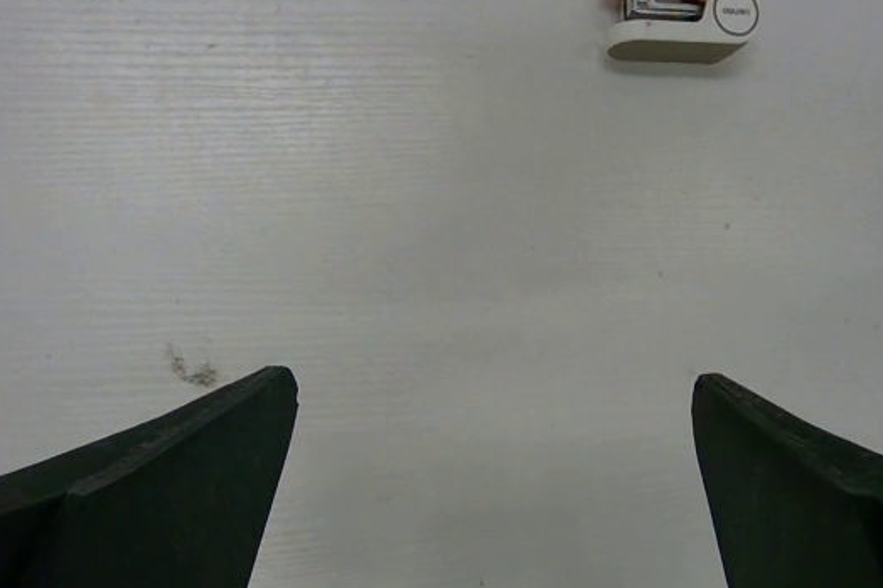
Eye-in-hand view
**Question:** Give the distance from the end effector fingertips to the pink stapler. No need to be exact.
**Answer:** 21 cm.

